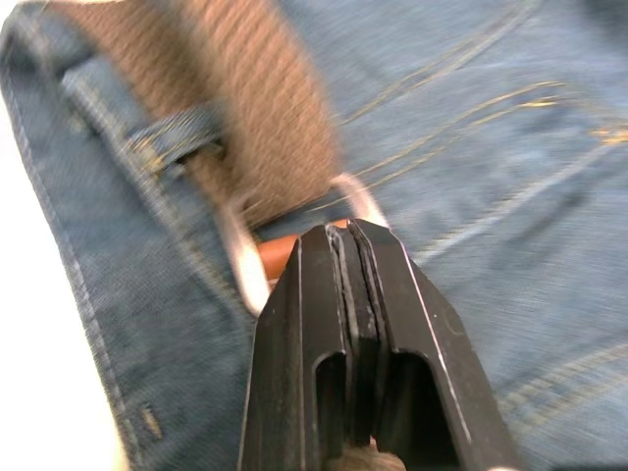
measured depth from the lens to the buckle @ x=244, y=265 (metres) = 0.10
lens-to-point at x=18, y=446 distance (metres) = 0.09
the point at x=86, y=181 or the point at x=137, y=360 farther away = point at x=86, y=181
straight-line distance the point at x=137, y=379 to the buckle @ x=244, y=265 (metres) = 0.04
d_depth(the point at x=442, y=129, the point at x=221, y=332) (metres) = 0.05
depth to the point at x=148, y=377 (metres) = 0.10
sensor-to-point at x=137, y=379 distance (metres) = 0.10
